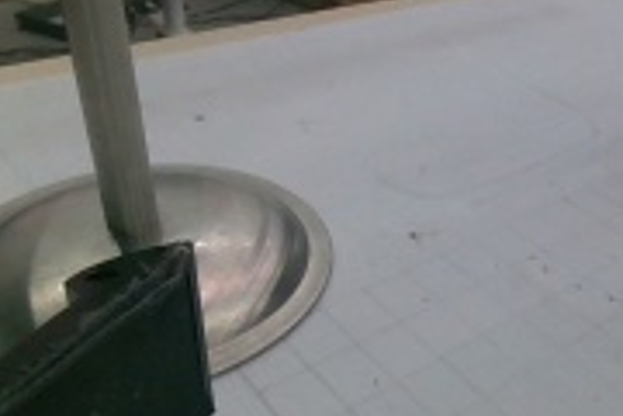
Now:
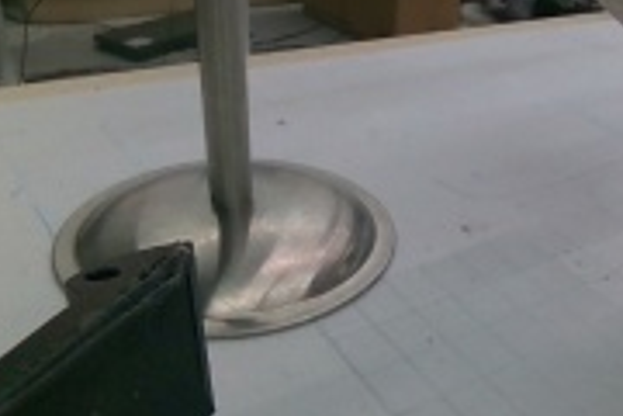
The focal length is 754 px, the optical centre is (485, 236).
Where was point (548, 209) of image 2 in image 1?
[507, 206]
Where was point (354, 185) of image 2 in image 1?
[283, 191]
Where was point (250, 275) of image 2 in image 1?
hidden
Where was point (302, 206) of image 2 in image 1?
[221, 223]
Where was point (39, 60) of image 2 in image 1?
out of view
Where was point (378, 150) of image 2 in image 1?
[312, 145]
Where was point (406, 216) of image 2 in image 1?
[345, 225]
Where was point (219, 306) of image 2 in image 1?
hidden
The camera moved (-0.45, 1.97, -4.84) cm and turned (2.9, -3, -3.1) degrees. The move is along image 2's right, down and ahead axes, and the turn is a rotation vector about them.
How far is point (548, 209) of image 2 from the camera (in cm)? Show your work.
In image 1: (507, 206)
Lens distortion: small
Without the rotation = (507, 206) rotated by (-2.9, 3, 3.1) degrees = (547, 246)
Shift in y = 246 - 209 = 37 px
Pixels from centre = 246 - 236 = 10 px
Depth = (focal length × move down - pixels from centre × move ahead) / shift = (754 × 1.97 - 10 × (-4.84)) / 37 = (1485.38 - (-48.4)) / 37 = 1533.78 / 37 = 41.5 cm
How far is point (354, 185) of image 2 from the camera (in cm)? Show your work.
In image 1: (283, 191)
Lens distortion: small
Without the rotation = (283, 191) rotated by (-2.9, 3, 3.1) degrees = (327, 220)
Shift in y = 220 - 185 = 35 px
Pixels from centre = 220 - 236 = -16 px
Depth = (focal length × move down - pixels from centre × move ahead) / shift = (754 × 1.97 - (-16) × (-4.84)) / 35 = (1485.38 - 77.44) / 35 = 1407.94 / 35 = 40.2 cm
